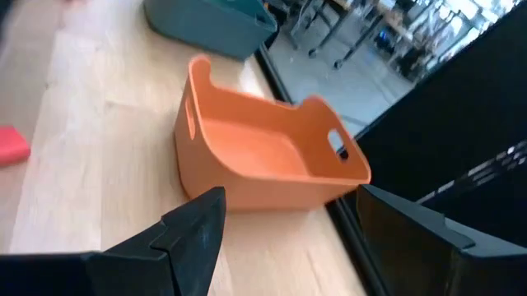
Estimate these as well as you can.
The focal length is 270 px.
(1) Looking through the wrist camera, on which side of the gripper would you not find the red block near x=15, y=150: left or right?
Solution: Right
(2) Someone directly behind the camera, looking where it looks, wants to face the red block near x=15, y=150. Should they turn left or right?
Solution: Left
